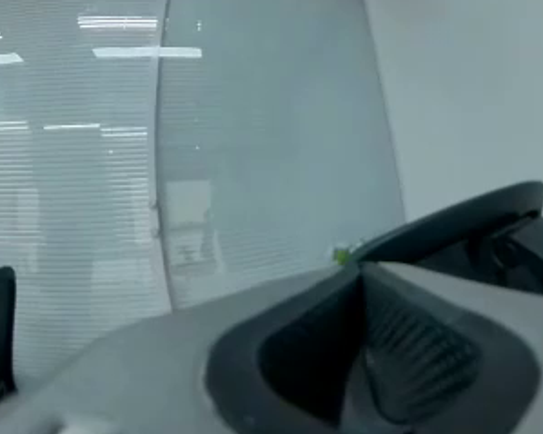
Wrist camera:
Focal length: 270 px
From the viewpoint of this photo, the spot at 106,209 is 1029 millimetres away.
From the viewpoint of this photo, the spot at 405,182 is 1212 millimetres away.
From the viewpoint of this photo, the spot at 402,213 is 1240 millimetres away.
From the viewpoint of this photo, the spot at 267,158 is 1126 millimetres away.
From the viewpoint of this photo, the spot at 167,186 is 1066 millimetres away.
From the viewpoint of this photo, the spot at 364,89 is 1191 millimetres away.
